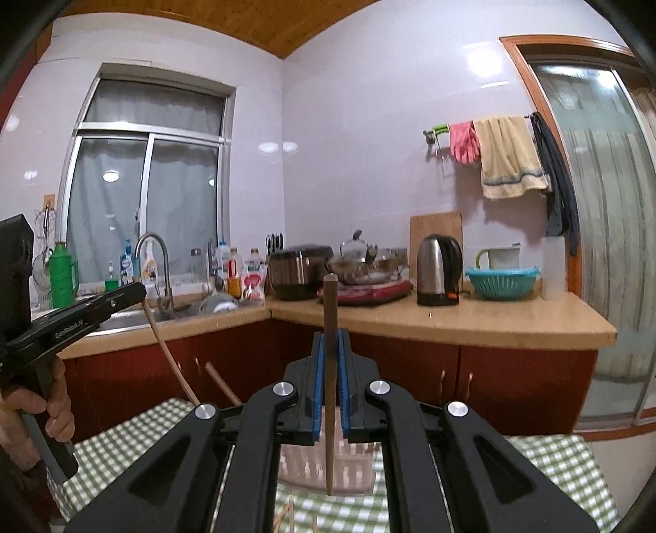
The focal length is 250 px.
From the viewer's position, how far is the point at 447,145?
970mm

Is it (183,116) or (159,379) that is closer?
(159,379)

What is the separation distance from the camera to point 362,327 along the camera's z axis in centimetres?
70.4

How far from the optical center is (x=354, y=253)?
3.022 ft

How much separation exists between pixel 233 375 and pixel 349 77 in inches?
72.13

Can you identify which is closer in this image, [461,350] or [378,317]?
[461,350]

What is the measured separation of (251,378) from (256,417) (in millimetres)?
976

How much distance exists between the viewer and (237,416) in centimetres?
7.0

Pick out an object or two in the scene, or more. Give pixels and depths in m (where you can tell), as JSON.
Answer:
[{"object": "checked tablecloth", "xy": [545, 455]}, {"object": "pink slotted utensil basket", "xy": [304, 463], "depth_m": 0.290}, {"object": "darker chopstick", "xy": [330, 369], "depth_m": 0.111}]

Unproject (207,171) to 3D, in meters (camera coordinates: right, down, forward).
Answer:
(-0.877, -0.753, 1.537)

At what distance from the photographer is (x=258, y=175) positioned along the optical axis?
1627 mm

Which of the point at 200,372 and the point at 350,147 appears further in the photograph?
the point at 350,147

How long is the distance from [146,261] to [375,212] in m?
1.28

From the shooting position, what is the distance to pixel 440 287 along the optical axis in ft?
2.46

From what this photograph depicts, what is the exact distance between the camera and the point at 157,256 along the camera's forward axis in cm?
117.2

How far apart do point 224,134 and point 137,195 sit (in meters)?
0.76

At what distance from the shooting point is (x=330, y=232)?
4.975 ft

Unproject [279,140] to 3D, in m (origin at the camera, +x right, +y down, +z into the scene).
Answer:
(-0.401, -1.076, 1.753)
